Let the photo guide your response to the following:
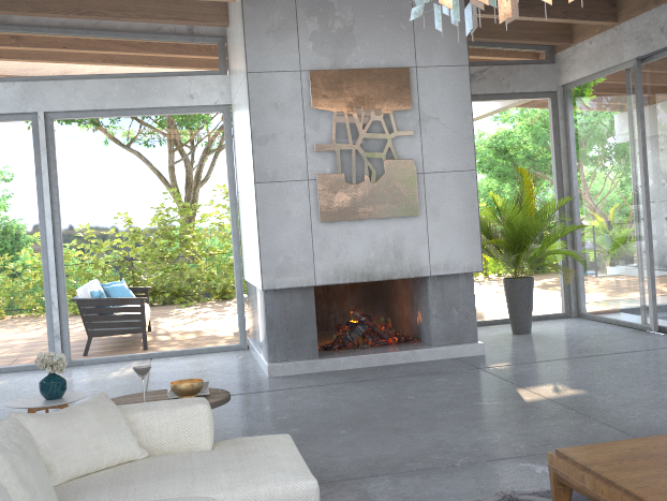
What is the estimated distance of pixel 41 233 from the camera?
33.2 feet

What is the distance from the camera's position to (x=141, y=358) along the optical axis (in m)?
10.3

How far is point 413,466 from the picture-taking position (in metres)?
5.07

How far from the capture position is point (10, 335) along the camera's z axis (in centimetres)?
1013

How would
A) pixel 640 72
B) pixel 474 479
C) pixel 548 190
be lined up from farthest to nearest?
1. pixel 548 190
2. pixel 640 72
3. pixel 474 479

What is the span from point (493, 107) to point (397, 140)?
9.17ft

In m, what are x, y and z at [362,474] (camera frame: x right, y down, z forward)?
(0.16, 1.17, 4.99)

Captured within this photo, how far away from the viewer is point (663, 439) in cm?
382

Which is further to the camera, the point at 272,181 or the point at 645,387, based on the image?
the point at 272,181

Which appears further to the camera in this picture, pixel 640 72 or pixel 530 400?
pixel 640 72

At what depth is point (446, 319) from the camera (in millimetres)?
8828

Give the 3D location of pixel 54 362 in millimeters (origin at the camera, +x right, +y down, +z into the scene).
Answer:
(-1405, 561, 4901)

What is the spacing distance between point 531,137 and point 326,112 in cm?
352

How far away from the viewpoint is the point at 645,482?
10.7 feet

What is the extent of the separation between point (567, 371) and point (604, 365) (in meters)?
0.38

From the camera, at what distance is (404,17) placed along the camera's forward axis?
8578 mm

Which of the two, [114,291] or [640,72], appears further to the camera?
[114,291]

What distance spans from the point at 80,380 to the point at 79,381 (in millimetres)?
63

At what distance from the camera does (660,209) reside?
9211 millimetres

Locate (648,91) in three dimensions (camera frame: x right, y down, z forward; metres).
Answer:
(3.12, -1.58, 9.25)

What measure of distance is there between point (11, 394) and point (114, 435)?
15.5 feet

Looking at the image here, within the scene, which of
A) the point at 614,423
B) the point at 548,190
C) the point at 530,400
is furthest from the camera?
the point at 548,190

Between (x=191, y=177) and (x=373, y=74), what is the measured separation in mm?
2810
